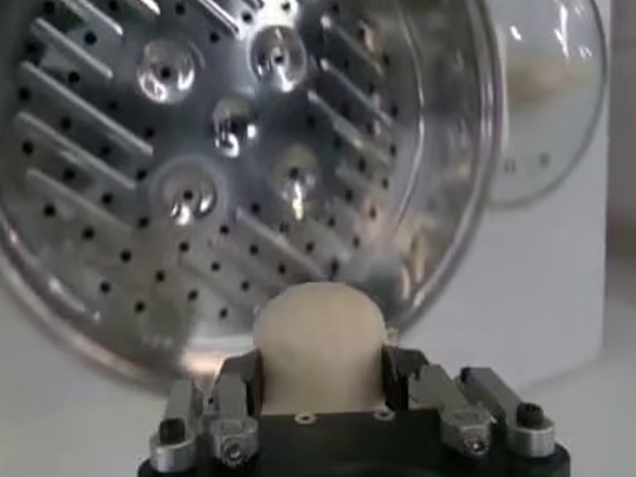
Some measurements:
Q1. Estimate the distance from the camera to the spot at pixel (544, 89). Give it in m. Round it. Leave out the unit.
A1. 0.59

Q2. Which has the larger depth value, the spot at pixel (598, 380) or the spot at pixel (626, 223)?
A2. spot at pixel (626, 223)

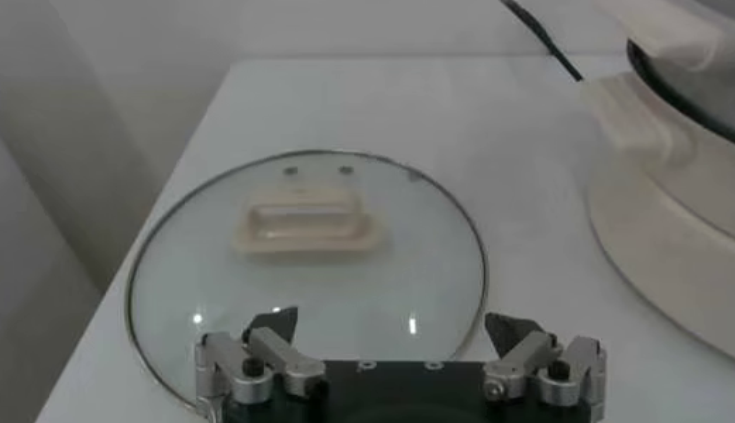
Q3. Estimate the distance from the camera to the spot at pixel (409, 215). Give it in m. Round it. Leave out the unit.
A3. 0.41

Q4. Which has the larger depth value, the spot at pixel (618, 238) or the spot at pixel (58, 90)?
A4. spot at pixel (58, 90)

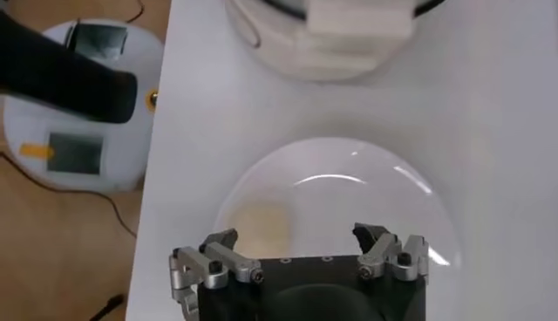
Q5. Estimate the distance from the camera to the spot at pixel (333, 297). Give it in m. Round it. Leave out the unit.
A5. 0.13

